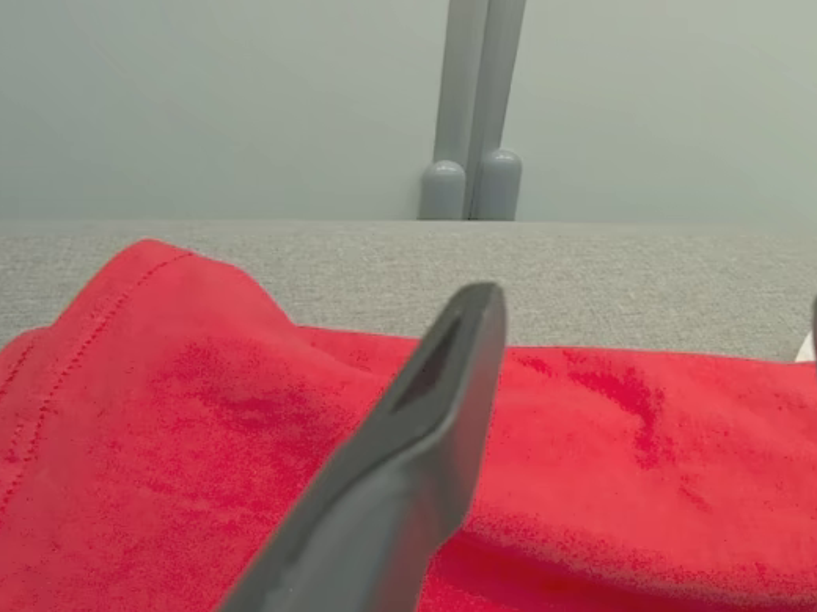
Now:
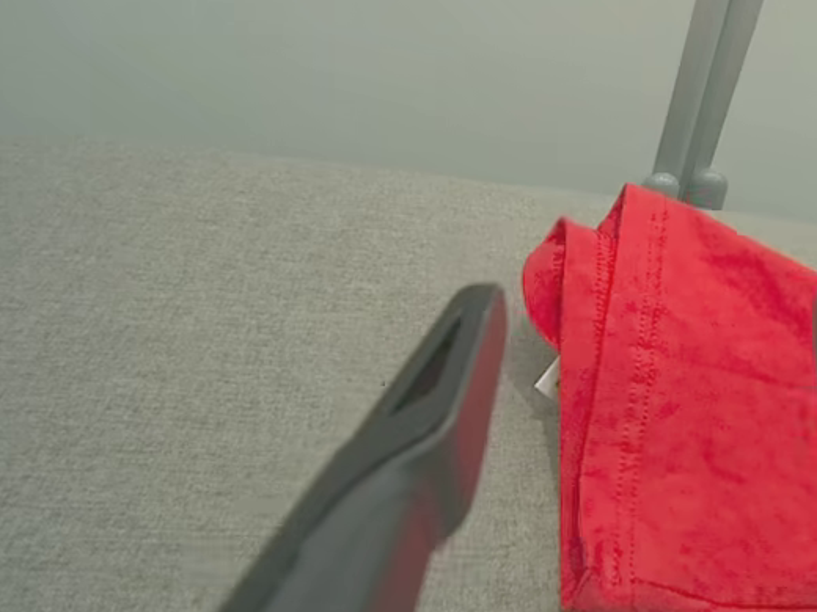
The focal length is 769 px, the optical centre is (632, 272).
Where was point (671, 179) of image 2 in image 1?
[453, 167]
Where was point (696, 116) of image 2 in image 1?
[475, 95]
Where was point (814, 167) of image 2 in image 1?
[613, 137]
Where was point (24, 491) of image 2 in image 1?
out of view
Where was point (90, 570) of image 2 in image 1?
out of view
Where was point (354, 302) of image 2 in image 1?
out of view
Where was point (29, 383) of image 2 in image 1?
out of view
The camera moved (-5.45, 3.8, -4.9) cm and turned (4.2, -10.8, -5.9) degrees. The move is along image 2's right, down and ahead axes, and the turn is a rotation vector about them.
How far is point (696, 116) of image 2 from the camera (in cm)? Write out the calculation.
In image 1: (475, 95)
Lens distortion: small
With the camera's turn undone = (475, 95) rotated by (-4.2, 10.8, 5.9) degrees = (639, 149)
Parallax in x = 639 - 696 = -57 px
Pixels from centre = 639 - 632 = 7 px
Depth = (focal length * move right - pixels from centre * move ahead) / parallax = (769 * (-5.45) - 7 * (-4.9)) / (-57) = (-4191.05 - (-34.3)) / (-57) = -4156.75 / (-57) = 72.9 cm
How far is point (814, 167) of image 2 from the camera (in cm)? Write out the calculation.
In image 1: (613, 137)
Lens distortion: small
With the camera's turn undone = (613, 137) rotated by (-4.2, 10.8, 5.9) degrees = (770, 199)
Parallax in x = 770 - 814 = -44 px
Pixels from centre = 770 - 632 = 138 px
Depth = (focal length * move right - pixels from centre * move ahead) / parallax = (769 * (-5.45) - 138 * (-4.9)) / (-44) = (-4191.05 - (-676.2)) / (-44) = -3514.85 / (-44) = 79.9 cm
